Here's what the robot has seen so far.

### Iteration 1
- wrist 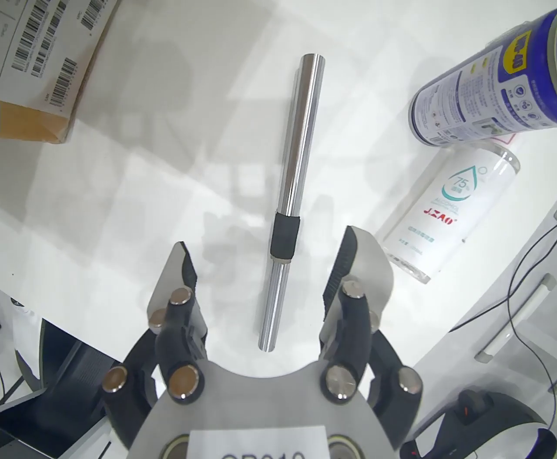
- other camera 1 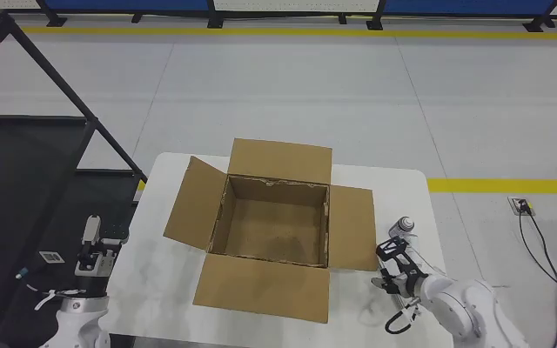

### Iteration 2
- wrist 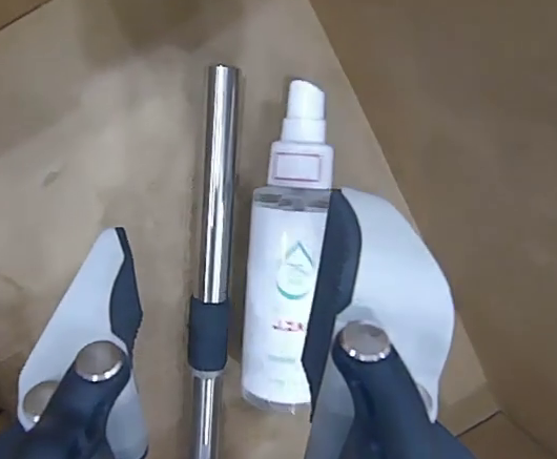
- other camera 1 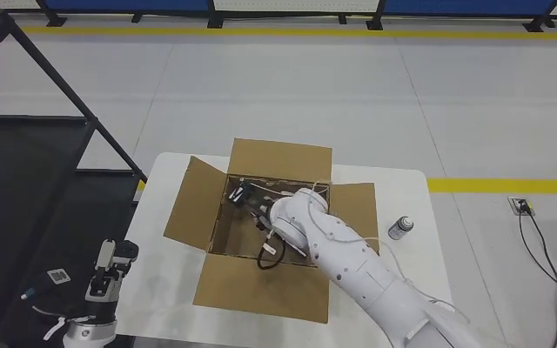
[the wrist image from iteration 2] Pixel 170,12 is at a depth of 21.6 centimeters.
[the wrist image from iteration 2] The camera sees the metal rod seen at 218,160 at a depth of 21.7 centimeters.
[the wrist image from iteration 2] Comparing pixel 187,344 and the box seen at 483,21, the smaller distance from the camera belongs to the box seen at 483,21.
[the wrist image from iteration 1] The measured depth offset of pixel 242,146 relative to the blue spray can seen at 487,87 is 7.4 centimeters.
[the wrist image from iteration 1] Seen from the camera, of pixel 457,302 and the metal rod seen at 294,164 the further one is pixel 457,302.
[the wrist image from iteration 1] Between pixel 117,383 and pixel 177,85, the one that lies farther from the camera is pixel 177,85.
